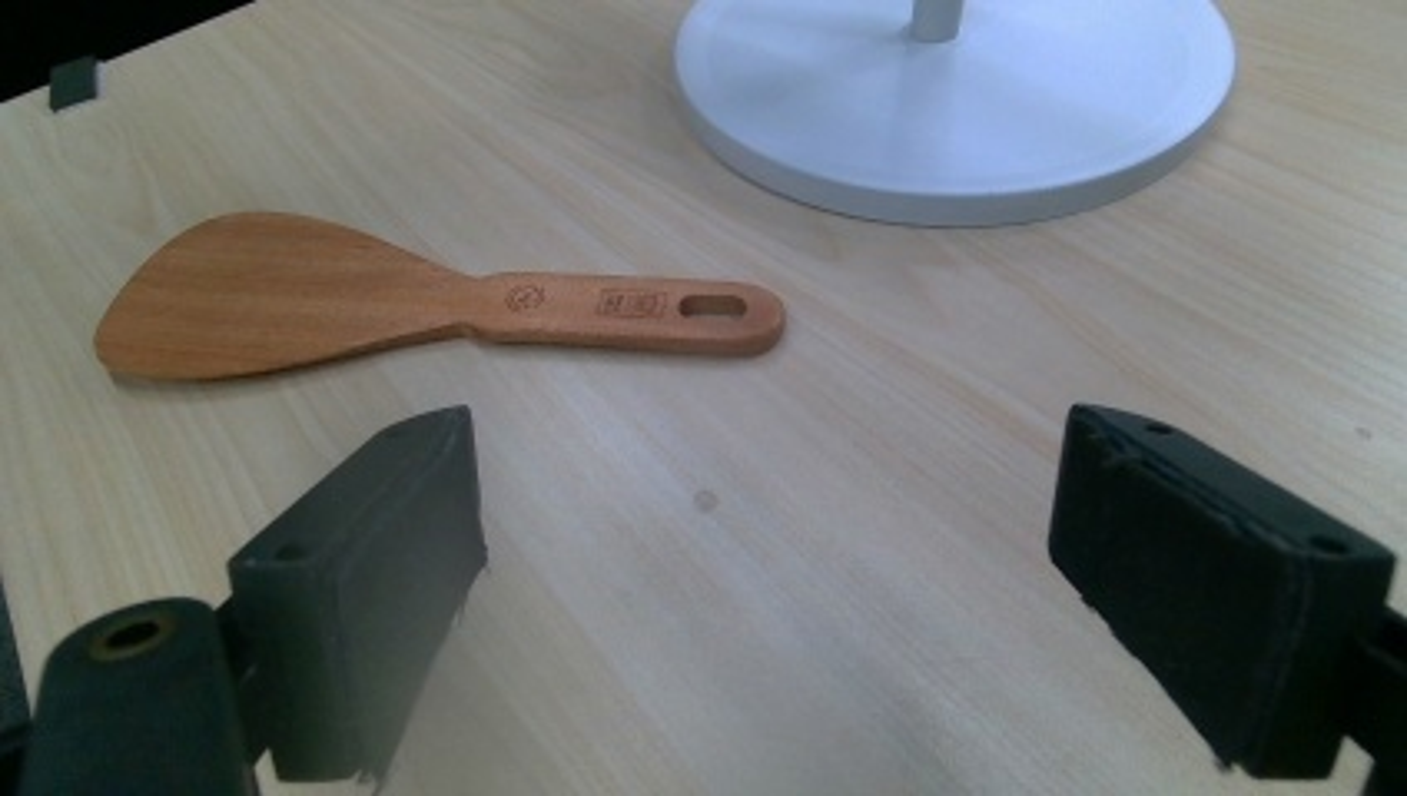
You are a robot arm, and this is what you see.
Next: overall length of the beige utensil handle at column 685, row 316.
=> It's about 9.3 cm long.
